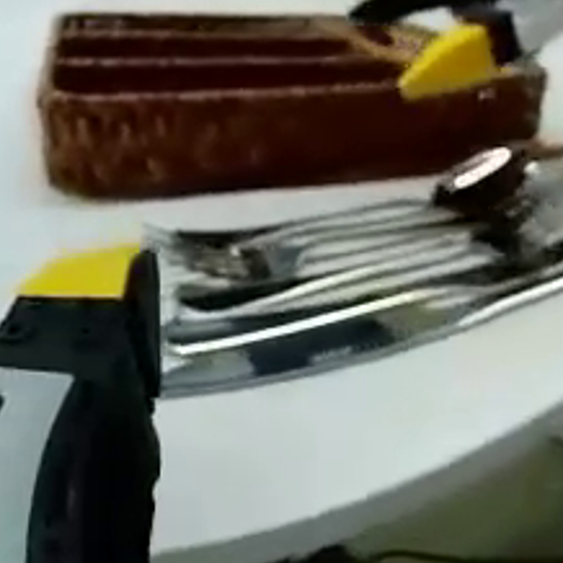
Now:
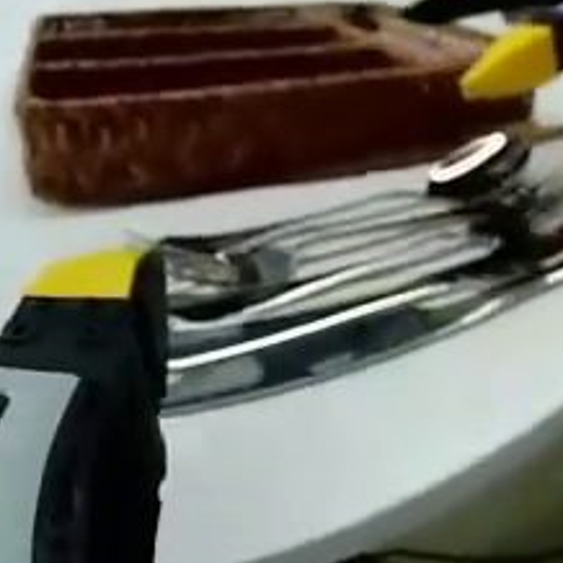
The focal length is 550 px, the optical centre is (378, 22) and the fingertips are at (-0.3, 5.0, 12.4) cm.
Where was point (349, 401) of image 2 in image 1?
[347, 392]
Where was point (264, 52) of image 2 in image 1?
[282, 60]
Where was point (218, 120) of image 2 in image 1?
[235, 121]
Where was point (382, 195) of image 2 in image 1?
[390, 201]
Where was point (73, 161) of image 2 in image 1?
[93, 154]
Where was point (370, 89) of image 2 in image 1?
[384, 99]
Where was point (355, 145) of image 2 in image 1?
[367, 152]
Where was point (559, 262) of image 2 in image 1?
[555, 272]
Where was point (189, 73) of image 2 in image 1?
[209, 75]
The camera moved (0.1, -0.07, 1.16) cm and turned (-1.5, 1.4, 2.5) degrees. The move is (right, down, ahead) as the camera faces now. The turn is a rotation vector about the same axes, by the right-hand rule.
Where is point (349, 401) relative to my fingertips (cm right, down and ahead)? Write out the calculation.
In image 1: (347, 392)
Lens distortion: too large to triangulate
Depth ≈ 13.4 cm
Right of the camera ≈ -0.8 cm
Down from the camera ≈ 11.2 cm
From the fingertips = (right, down, depth) - fingertips = (-0.8, 11.2, 13.4) - (-0.3, 5.0, 12.4) = (-0.5, 6.2, 1.0) cm
Is that point where the fingertips would close? no
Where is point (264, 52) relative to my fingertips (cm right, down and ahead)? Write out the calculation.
In image 1: (282, 60)
Lens distortion: small
Without the rotation = (282, 60) rotated by (1.5, -1.4, -2.5) degrees = (270, 50)
Shift in x = 270 - 264 = 6 px, too small to triangulate
Depth ≈ 36.2 cm
Right of the camera ≈ -7.6 cm
Down from the camera ≈ 2.1 cm
From the fingertips = (right, down, depth) - fingertips = (-7.6, 2.1, 36.2) - (-0.3, 5.0, 12.4) = (-7.3, -2.9, 23.8) cm
Is that point where the fingertips would close? no
